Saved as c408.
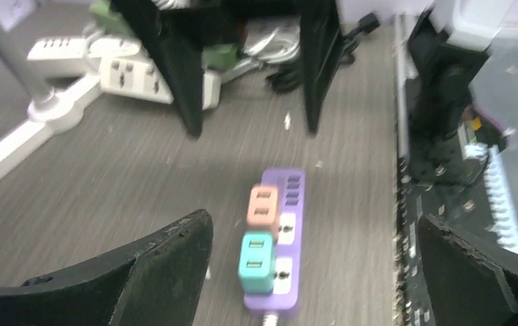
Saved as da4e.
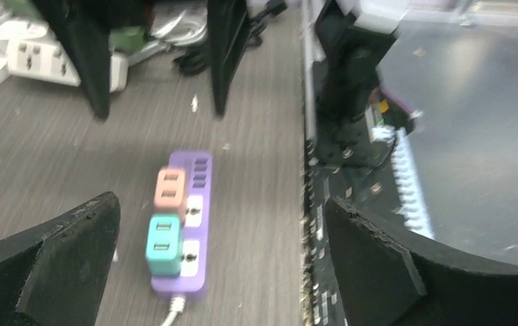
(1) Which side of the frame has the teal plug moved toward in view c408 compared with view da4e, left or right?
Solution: right
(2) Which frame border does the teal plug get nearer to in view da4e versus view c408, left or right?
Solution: left
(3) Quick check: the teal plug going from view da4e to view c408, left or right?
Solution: right
